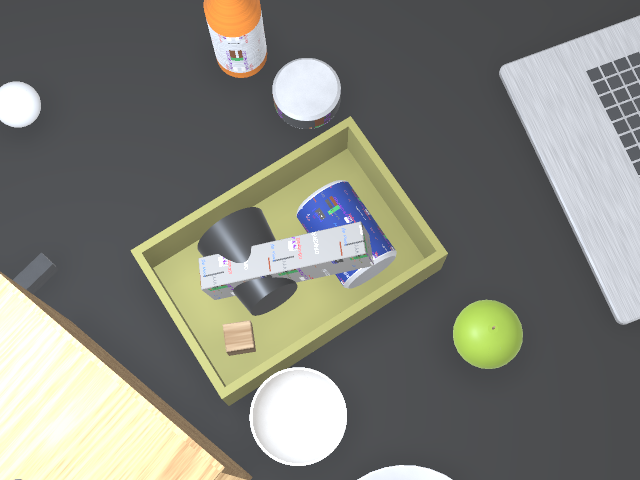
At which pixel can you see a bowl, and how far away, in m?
(298, 416), 1.104 m

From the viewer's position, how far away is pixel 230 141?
3.938ft

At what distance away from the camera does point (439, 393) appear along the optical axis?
1113 mm

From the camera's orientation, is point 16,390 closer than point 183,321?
Yes

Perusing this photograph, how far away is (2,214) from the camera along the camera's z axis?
1.178 m

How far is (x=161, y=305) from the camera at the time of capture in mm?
1145

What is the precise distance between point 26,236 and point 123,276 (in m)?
0.132

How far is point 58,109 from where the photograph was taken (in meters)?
1.215

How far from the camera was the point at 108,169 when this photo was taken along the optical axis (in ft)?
3.912

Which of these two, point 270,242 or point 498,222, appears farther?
point 498,222

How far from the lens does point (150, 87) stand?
48.08 inches

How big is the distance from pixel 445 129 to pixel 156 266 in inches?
15.63

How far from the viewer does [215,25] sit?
1101 mm

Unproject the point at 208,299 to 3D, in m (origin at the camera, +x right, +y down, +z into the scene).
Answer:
(-0.133, 0.071, 1.143)

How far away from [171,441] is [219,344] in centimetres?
31.7

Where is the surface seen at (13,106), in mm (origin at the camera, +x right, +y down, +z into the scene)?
(-372, -162, 1159)

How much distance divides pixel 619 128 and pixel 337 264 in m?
0.410

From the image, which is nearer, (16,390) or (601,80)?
(16,390)
